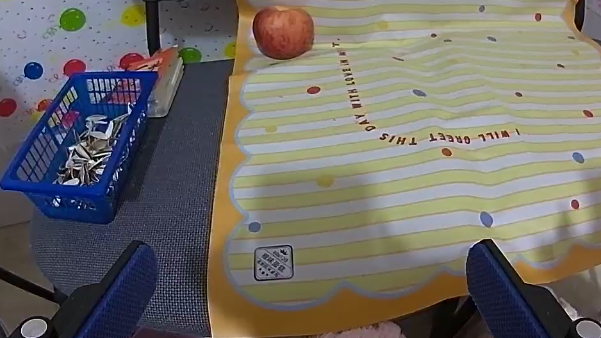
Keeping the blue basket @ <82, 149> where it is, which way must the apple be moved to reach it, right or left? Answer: left
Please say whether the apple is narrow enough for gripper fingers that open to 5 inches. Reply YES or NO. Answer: YES
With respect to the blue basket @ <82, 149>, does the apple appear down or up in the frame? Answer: up
